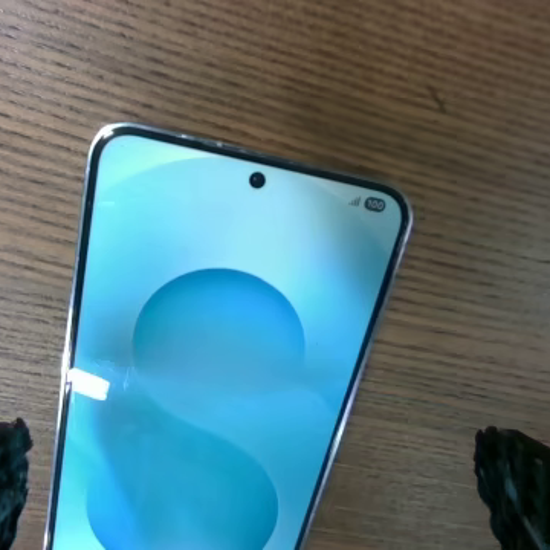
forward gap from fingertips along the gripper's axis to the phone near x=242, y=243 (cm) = 3.0
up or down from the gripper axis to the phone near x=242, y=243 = up
